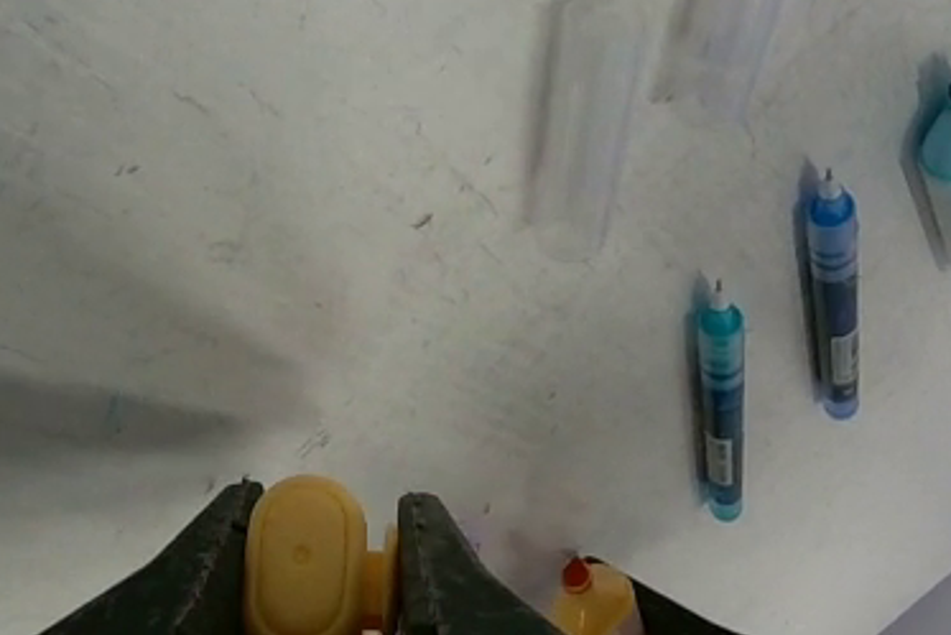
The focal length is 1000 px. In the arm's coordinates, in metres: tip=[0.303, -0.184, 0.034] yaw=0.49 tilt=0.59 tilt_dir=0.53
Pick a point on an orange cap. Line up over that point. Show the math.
Orange cap: at (312, 585)
Going straight down, the gripper lands at: (264, 423)
Error right in the picture ~ -0.013 m, ignoring height (the point only appears right of the landing spot because of the viewpoint)
Error up in the picture ~ 0.018 m, ignoring height (the point only appears below the landing spot because of the viewpoint)
Picture right, in the arm's axes = (cos(yaw), sin(yaw)) = (cos(0.49), sin(0.49)) = (0.882, 0.471)
Picture up, in the arm's axes = (-sin(yaw), cos(yaw)) = (-0.471, 0.882)
Move = error right * picture right + error up * picture up = -0.013 * (0.882, 0.471) + 0.018 * (-0.471, 0.882) = (-0.020, 0.010) m
New position = tip + move = (0.303, -0.184) + (-0.020, 0.010) = (0.283, -0.174) m
Distance to move = sqrt((-0.020)**2 + 0.010**2) = 0.022 m
Lined up to begin with (within 0.02 m)? 0.022 >= 0.02, so no
